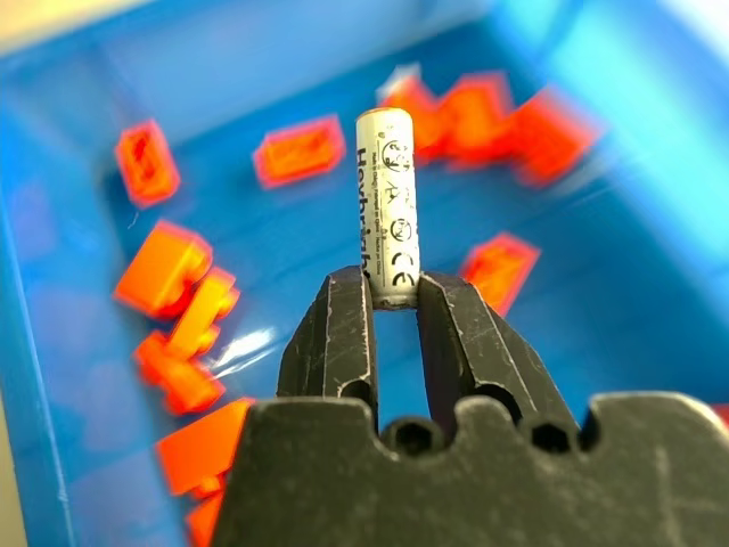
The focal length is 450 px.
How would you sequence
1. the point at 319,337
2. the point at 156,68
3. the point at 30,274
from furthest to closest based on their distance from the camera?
the point at 156,68
the point at 30,274
the point at 319,337

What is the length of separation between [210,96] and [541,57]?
159 millimetres

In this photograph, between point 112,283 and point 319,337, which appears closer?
point 319,337

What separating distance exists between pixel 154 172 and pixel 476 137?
0.476ft

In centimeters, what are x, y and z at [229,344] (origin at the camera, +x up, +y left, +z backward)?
(-3.0, 5.4, -18.7)

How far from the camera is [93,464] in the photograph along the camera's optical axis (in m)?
0.143

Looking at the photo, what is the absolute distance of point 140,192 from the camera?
20.2 centimetres

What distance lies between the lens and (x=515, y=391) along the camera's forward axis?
0.209 ft

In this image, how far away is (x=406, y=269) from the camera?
0.336 feet

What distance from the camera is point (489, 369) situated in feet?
0.218

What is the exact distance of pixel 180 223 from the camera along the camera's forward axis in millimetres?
207

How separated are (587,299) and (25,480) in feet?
0.674

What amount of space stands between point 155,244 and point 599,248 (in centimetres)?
18.5

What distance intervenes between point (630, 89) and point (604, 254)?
2.86 inches

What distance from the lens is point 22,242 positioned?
0.175 m

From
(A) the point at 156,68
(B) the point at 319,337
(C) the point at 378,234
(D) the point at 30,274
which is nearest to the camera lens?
(B) the point at 319,337

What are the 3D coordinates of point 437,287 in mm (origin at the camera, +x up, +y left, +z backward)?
(-3, -16, -91)

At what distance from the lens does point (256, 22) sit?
21.1cm

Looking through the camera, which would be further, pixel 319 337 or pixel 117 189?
pixel 117 189

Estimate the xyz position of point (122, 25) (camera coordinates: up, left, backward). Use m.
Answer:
(0.110, 0.105, -0.198)

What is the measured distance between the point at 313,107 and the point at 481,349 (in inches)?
7.15

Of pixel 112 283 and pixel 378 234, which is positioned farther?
pixel 112 283

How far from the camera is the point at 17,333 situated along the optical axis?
15.5 centimetres
